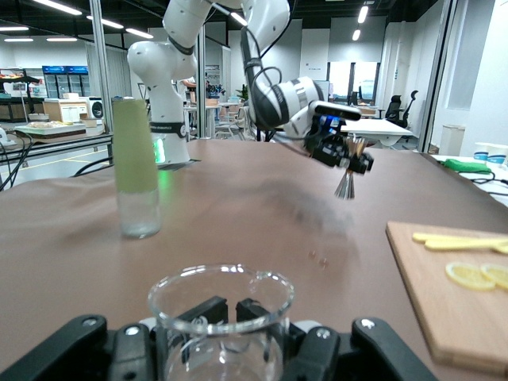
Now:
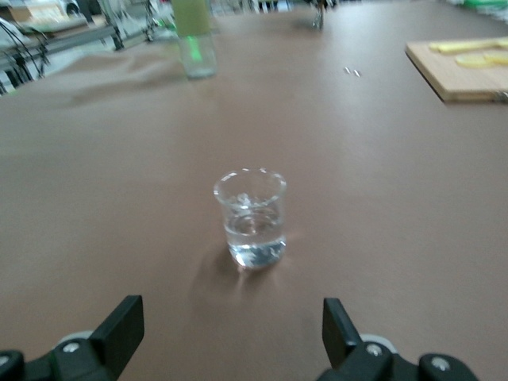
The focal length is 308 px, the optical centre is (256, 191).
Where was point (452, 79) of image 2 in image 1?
[443, 314]
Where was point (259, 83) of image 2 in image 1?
[199, 263]
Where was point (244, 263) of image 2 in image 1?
out of view
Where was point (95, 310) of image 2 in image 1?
out of view
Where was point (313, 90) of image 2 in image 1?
hidden
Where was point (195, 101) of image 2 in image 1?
[101, 288]
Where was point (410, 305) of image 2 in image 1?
out of view
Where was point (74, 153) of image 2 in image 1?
out of view
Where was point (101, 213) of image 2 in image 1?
out of view
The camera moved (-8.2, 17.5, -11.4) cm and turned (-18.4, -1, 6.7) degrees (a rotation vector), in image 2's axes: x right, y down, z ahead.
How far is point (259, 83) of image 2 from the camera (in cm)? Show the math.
In image 1: (199, 263)
Lens distortion: small
Without the rotation = (199, 263) rotated by (18.4, 1, -6.7) degrees = (209, 169)
Disparity in y = 169 - 83 = 86 px
Pixels from centre = 169 - 191 = -22 px
Depth = (focal length · move down - pixels from centre · move ahead) / disparity = (308 · 17.5 - (-22) · (-11.4)) / 86 = (5390 - 250.8) / 86 = 5139.2 / 86 = 59.8 cm
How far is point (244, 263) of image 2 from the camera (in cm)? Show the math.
In image 1: out of view, so can't triangulate
Estimated depth ≈ 23.0 cm
